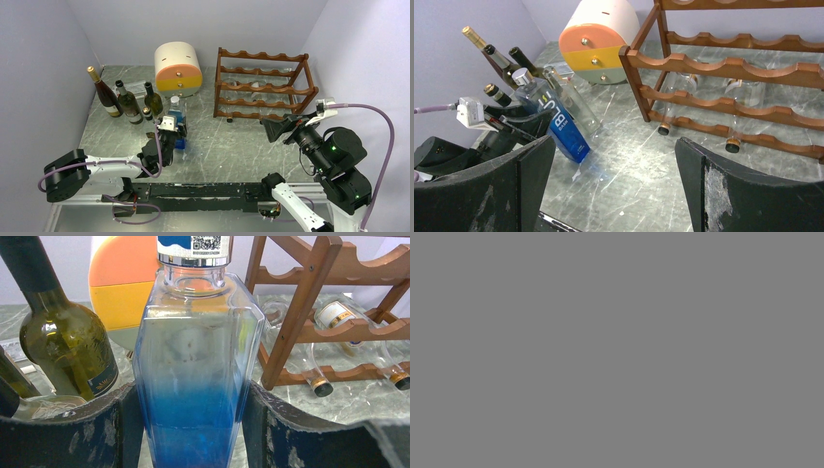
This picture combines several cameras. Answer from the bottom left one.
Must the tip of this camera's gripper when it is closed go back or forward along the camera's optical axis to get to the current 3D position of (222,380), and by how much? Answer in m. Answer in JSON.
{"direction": "back", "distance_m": 0.047}

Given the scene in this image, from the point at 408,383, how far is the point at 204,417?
45.2 cm

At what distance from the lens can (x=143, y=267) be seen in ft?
1.01

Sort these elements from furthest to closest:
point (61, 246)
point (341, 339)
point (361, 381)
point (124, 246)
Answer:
point (61, 246)
point (361, 381)
point (341, 339)
point (124, 246)

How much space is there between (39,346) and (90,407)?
0.14 m

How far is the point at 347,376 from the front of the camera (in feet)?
1.37

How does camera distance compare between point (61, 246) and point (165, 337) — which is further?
point (61, 246)

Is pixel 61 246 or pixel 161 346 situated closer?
pixel 161 346

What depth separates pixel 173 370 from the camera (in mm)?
95

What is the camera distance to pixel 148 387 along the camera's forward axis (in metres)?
0.10

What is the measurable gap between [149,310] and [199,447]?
89mm

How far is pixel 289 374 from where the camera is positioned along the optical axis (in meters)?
0.40

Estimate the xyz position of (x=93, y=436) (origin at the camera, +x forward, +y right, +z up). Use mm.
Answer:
(68, -36, -27)

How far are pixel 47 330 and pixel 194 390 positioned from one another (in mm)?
159

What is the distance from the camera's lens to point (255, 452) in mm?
99

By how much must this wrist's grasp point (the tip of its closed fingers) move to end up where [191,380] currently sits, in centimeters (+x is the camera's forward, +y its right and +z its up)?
(-5.0, 0.0, 0.5)

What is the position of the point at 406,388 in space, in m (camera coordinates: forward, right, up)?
(0.381, 0.372, -0.065)

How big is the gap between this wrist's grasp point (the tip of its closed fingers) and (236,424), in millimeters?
44

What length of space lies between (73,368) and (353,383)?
0.50 m

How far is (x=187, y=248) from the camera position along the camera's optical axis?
0.08 m

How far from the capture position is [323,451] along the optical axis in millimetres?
48

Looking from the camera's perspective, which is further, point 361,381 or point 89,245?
point 89,245

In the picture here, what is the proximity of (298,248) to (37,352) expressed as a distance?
32.0cm

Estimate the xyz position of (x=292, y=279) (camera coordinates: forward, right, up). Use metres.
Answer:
(0.478, 0.202, 0.171)

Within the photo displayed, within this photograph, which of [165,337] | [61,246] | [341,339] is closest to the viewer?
[165,337]

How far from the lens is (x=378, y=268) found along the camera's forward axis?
25.4 centimetres

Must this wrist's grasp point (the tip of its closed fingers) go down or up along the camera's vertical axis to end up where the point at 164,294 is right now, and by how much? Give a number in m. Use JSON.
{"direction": "up", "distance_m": 0.043}
